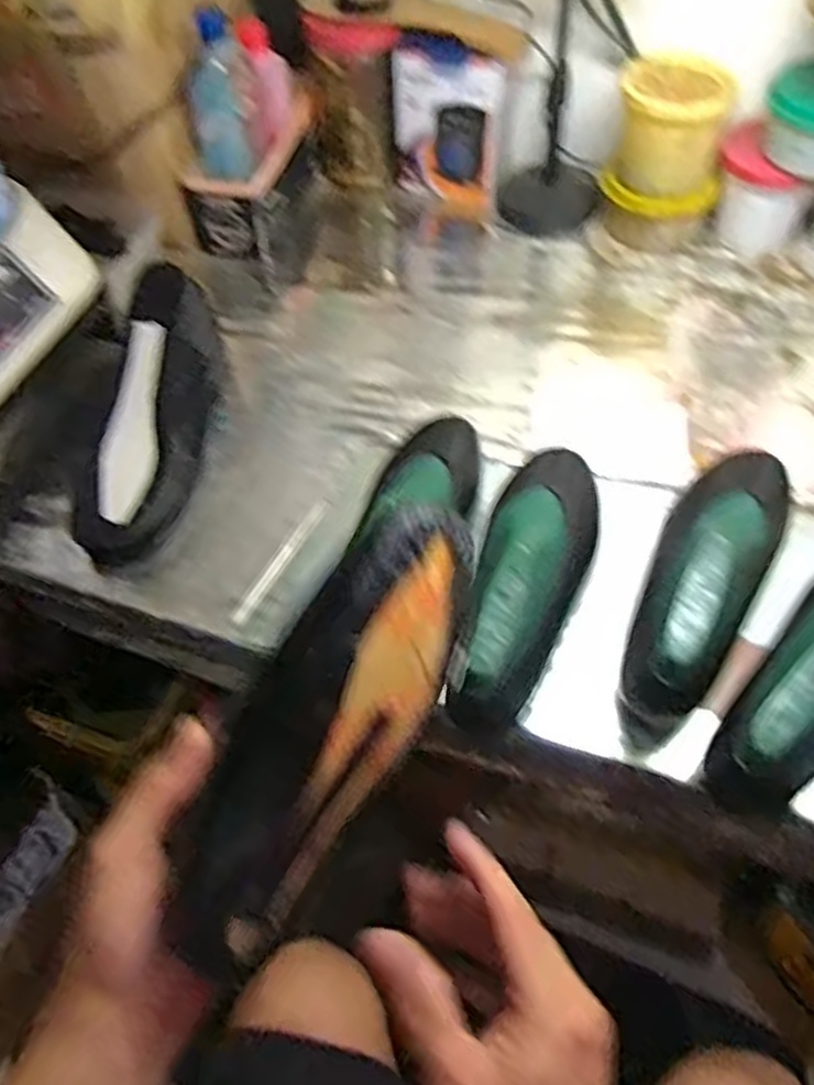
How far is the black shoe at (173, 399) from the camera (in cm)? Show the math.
Edge pixels: (194, 279), (106, 568)
Actual size across the view ≈ 25.3 cm
Size in the image = sqrt((194 - 106)^2 + (568 - 279)^2) = 302 px
Focal length ≈ 830 px
Distance = focal length * actual size / size in the image = 830 * 25.3 / 302 = 69.5 cm
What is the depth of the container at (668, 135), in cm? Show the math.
Edge pixels: (687, 52), (647, 218)
Actual size across the view ≈ 16.5 cm
Size in the image = sqrt((687 - 647)^2 + (218 - 52)^2) = 171 px
Distance = focal length * actual size / size in the image = 830 * 16.5 / 171 = 80.1 cm
